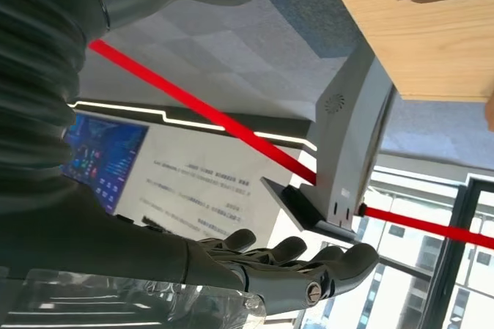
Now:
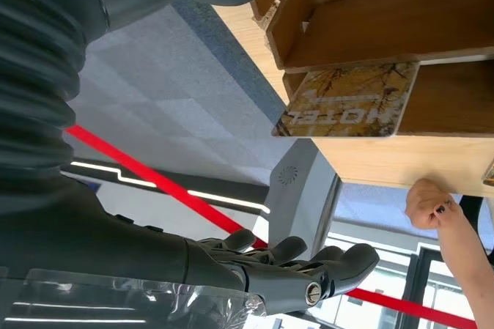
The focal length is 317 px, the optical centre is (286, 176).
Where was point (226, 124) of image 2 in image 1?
[266, 55]
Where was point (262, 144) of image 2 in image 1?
[303, 75]
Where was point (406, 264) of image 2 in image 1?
[453, 195]
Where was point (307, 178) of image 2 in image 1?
[355, 106]
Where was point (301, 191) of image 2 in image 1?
[349, 120]
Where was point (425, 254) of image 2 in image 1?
[475, 185]
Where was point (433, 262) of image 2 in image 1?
[483, 193]
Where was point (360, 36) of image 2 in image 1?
out of view
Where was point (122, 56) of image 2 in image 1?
out of view
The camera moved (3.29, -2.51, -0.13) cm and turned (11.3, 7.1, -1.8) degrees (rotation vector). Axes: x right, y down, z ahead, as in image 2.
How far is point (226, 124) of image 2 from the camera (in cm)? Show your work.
In image 1: (266, 55)
Lens distortion: small
Corrected for the turn = (266, 55) rotated by (-11.3, -7.1, 1.8) degrees = (231, 120)
Disparity in x = 231 − 226 = 5 px, too small to triangulate
Depth by eye ≈ 235.1 cm
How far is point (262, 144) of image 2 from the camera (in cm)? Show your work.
In image 1: (303, 75)
Lens distortion: small
Corrected for the turn = (303, 75) rotated by (-11.3, -7.1, 1.8) degrees = (266, 141)
Disparity in x = 266 − 262 = 4 px, too small to triangulate
Depth by eye ≈ 243.7 cm
